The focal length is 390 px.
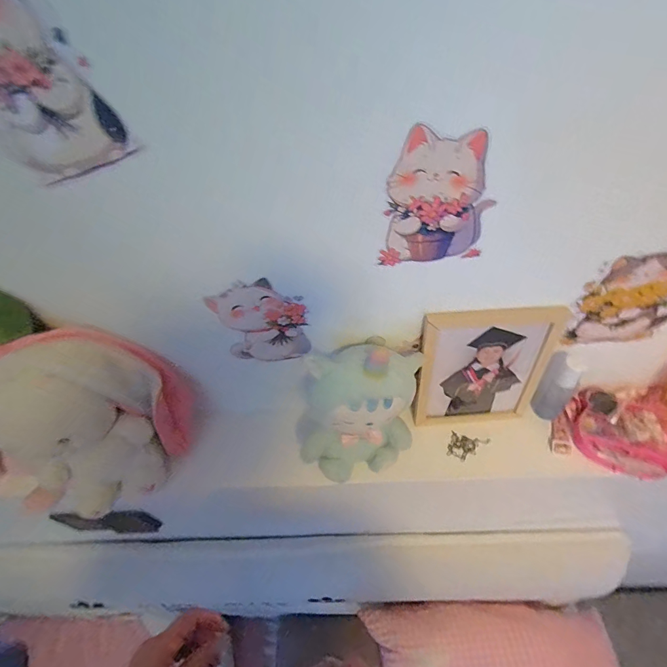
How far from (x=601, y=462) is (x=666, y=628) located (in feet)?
4.53

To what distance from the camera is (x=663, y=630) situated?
1351 mm

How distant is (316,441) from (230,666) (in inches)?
34.70

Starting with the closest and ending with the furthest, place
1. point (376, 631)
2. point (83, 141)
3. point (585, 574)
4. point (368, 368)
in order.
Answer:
point (83, 141), point (368, 368), point (585, 574), point (376, 631)

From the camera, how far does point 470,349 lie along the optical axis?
1.698 feet

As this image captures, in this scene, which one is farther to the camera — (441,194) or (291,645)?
(291,645)

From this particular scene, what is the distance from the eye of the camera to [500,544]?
0.80 metres

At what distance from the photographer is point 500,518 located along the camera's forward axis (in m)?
0.78

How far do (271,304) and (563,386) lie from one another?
1.390ft

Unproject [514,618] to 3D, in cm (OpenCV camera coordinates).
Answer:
(38.6, 60.9, 82.9)

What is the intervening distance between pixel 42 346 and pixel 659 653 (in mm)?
2027

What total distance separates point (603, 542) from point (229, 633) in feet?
3.04

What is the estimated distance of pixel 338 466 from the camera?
0.55m

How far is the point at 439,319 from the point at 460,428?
23.2 centimetres

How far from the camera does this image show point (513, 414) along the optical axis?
0.61 m

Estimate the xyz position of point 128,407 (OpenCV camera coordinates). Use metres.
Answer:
(-0.287, 0.104, 0.544)

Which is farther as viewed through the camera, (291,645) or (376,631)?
(291,645)

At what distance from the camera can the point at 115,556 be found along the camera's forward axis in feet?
3.07

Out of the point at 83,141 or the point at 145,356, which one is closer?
the point at 83,141

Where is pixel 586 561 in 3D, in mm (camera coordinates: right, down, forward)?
(510, 460, 783)

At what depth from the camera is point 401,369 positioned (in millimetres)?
469

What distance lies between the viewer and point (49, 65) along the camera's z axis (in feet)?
0.92

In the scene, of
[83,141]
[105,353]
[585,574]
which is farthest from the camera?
[585,574]
